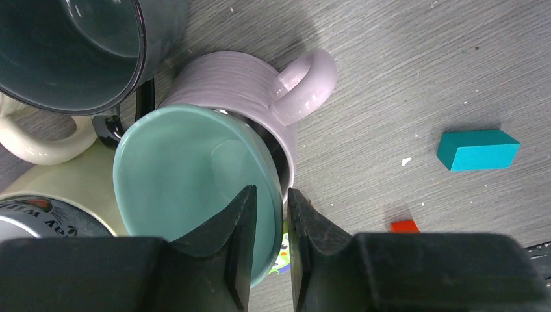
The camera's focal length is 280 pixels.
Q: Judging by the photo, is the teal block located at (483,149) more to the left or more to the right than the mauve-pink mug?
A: right
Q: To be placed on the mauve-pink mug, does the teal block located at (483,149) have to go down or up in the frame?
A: up
